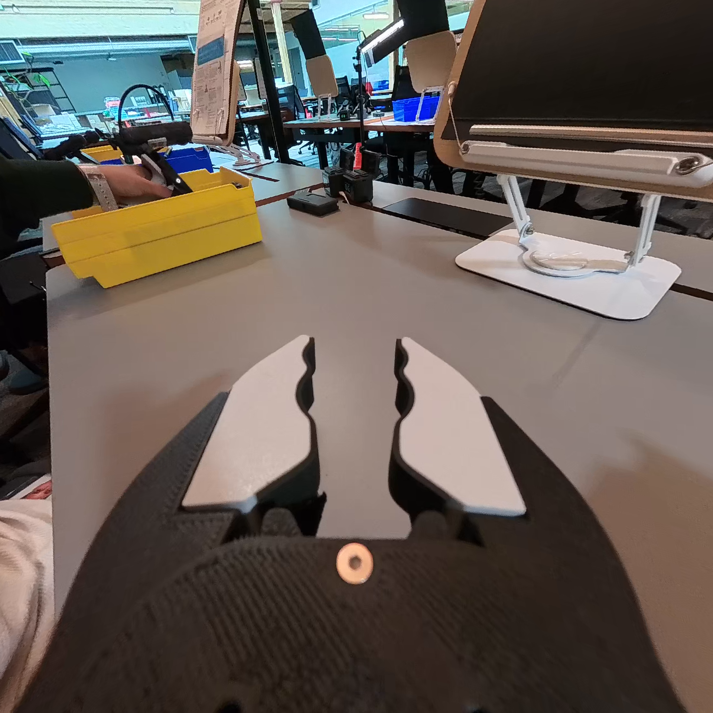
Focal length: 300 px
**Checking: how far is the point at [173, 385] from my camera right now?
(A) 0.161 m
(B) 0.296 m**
(B)

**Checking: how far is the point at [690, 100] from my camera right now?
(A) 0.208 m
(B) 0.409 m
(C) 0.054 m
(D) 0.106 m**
(A)

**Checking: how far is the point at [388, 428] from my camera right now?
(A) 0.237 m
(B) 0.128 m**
(A)

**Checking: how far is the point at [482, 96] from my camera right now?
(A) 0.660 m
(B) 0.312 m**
(B)

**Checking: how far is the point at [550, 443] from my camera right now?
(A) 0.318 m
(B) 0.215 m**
(B)

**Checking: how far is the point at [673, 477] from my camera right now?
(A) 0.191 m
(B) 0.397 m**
(A)

